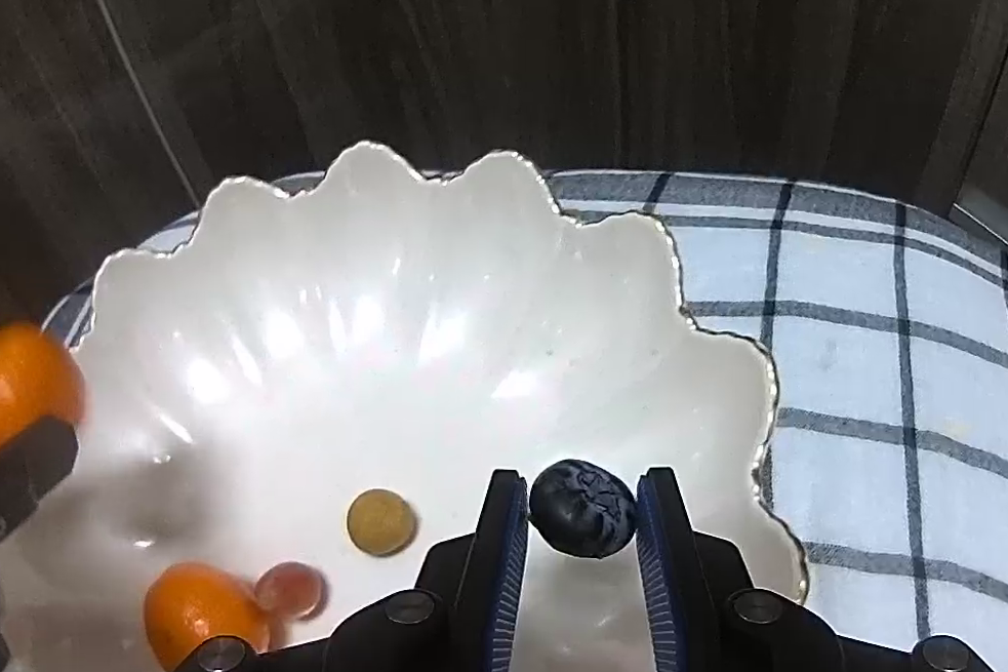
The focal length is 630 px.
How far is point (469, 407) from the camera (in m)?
0.241
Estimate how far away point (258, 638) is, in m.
0.161
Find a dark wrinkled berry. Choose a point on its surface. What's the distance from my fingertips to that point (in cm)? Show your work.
Where the fingertips would meet: pixel (584, 490), depth ≈ 12.9 cm
Dark wrinkled berry: pixel (581, 505), depth ≈ 11.2 cm
Ahead = object depth − fingertip depth = 11.2 − 12.9 = -1.7 cm
Right of the fingertips ≈ -0.1 cm
Down from the fingertips ≈ -0.2 cm
Total distance = √(ahead² + right² + down²) = √((-1.7)² + (-0.1)² + (-0.2)²) = 1.7 cm
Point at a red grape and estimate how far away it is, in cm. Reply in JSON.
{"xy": [291, 584], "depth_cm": 17.7}
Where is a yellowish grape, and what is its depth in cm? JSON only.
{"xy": [380, 520], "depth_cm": 19.4}
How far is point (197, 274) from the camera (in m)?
0.232
